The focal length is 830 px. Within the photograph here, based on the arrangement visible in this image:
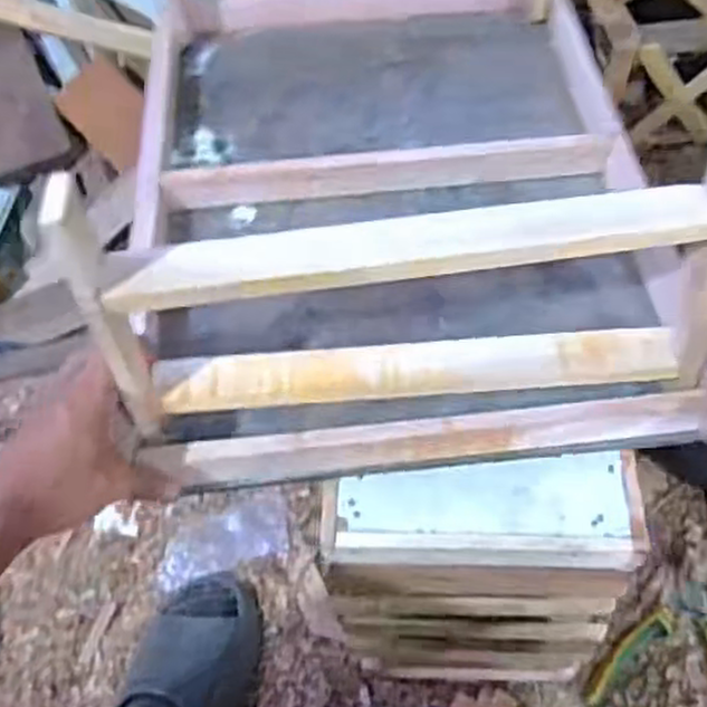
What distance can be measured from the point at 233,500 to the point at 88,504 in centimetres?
41.5

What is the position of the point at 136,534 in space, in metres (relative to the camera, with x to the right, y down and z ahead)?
(-0.219, 0.182, 0.855)

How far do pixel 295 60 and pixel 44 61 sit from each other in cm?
45.9

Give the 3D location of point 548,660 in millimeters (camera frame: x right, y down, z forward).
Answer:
(164, 255, 703)

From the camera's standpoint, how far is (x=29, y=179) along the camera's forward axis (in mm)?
1037

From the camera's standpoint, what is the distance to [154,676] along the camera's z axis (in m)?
0.73

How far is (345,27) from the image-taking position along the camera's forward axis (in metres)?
0.80

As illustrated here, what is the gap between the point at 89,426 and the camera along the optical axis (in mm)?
455

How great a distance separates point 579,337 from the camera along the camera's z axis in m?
0.51

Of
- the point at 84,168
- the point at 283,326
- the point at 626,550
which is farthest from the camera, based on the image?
the point at 84,168

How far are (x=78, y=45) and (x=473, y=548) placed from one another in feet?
2.86

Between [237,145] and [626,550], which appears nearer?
[626,550]

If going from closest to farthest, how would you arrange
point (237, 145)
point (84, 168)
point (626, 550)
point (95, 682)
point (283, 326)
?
point (626, 550)
point (283, 326)
point (237, 145)
point (95, 682)
point (84, 168)

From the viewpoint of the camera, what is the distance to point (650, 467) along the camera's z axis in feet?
2.73

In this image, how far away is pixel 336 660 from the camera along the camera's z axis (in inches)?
29.87

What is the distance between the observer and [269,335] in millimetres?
588

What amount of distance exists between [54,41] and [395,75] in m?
0.55

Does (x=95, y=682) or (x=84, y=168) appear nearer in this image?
(x=95, y=682)

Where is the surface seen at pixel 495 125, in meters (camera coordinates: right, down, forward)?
(0.120, -0.193, 0.691)

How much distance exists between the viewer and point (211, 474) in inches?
19.93

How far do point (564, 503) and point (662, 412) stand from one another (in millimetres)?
82

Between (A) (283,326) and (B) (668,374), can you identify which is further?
(A) (283,326)

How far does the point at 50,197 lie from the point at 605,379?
2.559 feet
